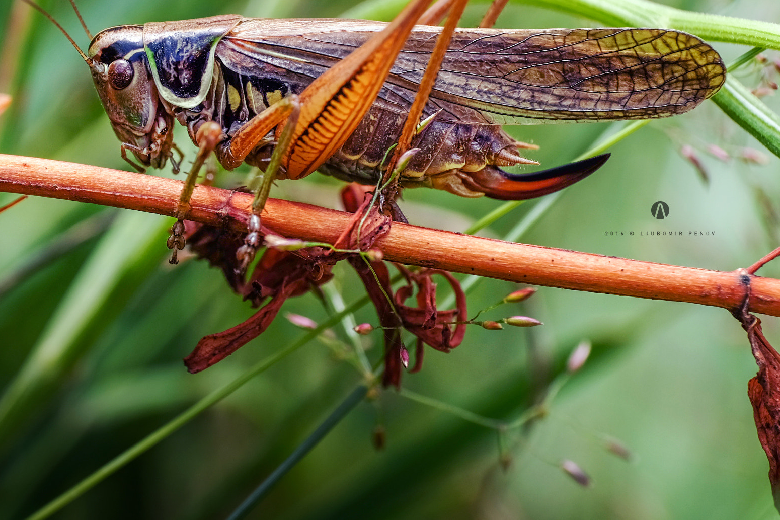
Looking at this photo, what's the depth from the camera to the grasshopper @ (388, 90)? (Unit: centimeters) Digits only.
3.6

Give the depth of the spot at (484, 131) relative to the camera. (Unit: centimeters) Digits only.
3.5

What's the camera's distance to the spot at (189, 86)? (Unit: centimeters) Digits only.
3.8

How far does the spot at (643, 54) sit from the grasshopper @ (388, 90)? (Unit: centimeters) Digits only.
1.1

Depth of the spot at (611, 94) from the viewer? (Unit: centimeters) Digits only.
3.4

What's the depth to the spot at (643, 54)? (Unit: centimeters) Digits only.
3.3

